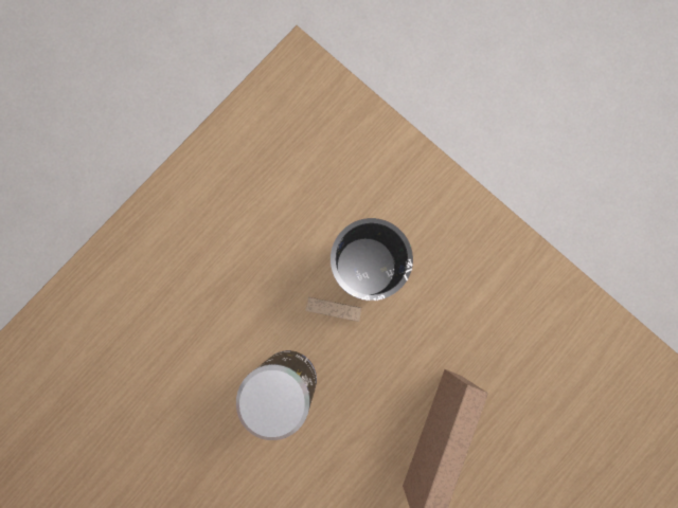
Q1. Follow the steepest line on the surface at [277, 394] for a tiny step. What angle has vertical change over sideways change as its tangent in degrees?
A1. 0°

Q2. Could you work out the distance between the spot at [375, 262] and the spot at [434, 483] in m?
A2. 0.235 meters

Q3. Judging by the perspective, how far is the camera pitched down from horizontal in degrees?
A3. 84°

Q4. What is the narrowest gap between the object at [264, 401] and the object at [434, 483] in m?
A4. 0.130 meters

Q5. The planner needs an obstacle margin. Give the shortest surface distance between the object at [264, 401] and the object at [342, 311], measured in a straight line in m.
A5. 0.048 meters

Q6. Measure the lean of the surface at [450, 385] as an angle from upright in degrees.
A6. 0°

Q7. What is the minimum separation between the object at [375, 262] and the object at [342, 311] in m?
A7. 0.010 meters

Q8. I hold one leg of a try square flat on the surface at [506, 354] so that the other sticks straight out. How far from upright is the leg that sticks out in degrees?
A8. 0°

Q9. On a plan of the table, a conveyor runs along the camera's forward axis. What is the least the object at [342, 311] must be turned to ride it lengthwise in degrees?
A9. 74°

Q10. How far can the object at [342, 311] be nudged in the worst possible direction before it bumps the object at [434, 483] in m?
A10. 0.113 meters

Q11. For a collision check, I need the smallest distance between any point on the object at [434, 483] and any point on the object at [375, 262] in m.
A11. 0.110 meters

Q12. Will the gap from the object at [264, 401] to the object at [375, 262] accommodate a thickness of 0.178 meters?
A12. no

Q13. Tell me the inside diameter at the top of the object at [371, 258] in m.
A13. 0.068 meters

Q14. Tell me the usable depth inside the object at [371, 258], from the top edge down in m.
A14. 0.107 meters

